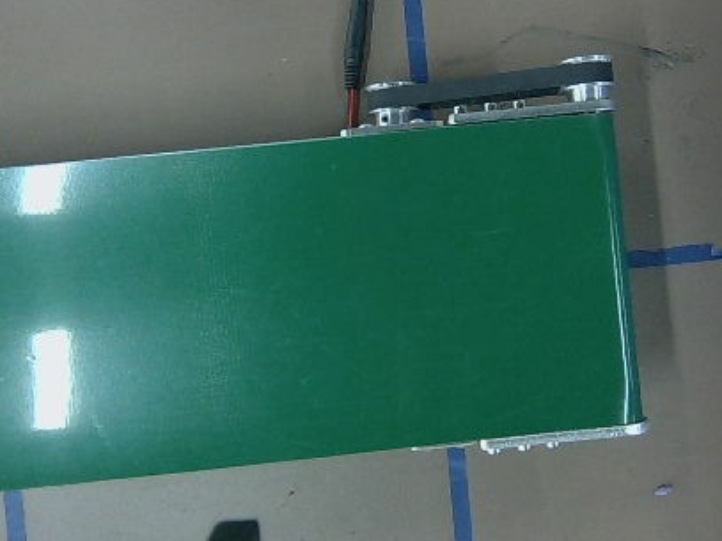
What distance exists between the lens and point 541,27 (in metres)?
0.441

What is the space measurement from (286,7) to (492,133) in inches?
5.82

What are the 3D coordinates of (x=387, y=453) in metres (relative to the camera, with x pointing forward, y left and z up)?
(0.462, -0.015, -0.101)

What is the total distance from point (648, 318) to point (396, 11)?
0.221 meters

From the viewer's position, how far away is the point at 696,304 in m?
0.444

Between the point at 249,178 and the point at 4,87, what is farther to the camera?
the point at 4,87

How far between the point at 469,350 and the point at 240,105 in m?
0.187

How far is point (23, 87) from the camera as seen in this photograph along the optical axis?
1.520 feet

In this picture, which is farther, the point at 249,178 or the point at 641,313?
the point at 641,313

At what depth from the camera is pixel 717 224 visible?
440 mm

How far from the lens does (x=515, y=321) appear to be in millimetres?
386

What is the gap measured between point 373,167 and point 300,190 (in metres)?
0.036

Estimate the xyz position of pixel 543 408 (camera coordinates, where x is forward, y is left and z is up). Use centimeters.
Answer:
(38.6, -8.6, -6.6)

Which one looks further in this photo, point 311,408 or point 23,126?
point 23,126

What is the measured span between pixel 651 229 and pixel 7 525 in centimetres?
39.0

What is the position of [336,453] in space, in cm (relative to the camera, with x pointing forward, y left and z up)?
(39.3, 1.1, -8.5)

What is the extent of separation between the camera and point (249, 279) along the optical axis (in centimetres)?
39.4

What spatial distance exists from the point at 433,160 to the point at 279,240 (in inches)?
3.22

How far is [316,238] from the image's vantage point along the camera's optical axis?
39.0 cm

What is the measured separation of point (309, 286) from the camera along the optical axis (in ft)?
1.286

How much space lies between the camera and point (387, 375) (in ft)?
1.282
